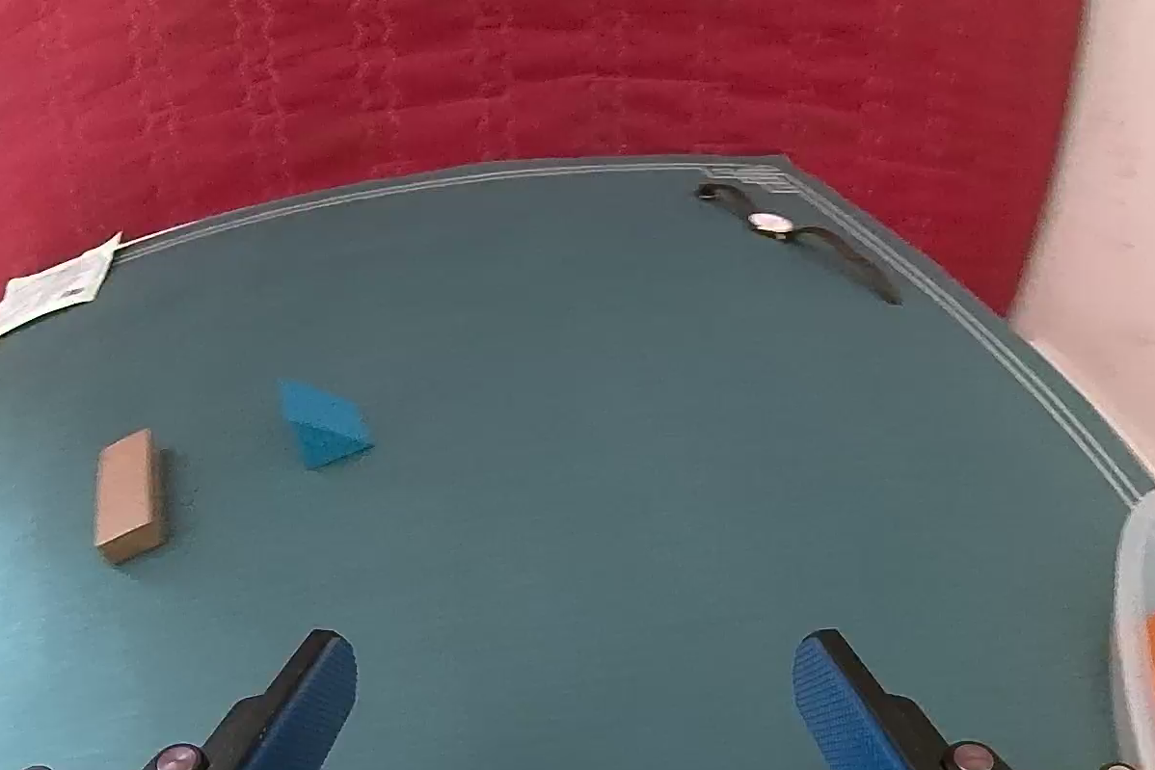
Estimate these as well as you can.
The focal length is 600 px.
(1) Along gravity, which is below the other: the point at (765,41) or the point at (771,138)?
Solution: the point at (771,138)
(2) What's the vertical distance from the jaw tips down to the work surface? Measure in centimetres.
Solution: 4.0 centimetres
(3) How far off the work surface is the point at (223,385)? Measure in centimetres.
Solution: 0.0 centimetres
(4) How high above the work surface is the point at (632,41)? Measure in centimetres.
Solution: 11.1 centimetres
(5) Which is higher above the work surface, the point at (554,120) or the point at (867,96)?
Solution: the point at (867,96)
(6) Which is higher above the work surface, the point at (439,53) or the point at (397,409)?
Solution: the point at (439,53)
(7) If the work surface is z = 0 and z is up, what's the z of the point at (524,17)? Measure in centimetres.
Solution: 13.3 centimetres
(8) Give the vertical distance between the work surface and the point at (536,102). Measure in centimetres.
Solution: 5.4 centimetres
